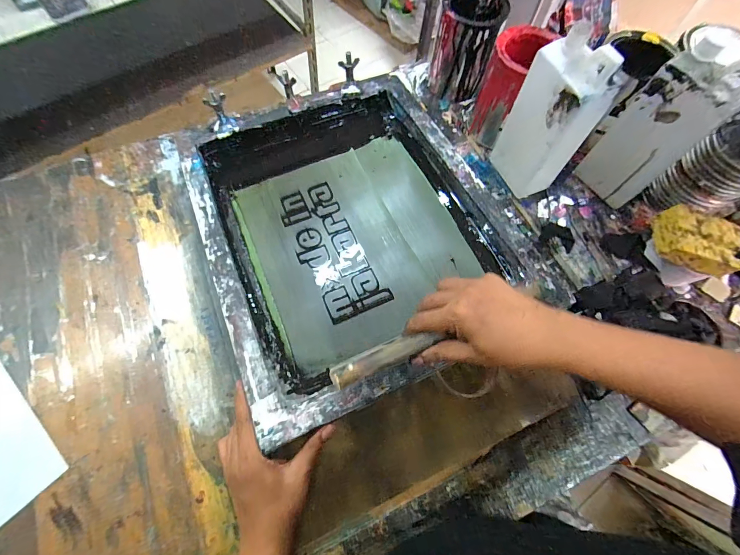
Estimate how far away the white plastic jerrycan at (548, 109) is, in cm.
47.4
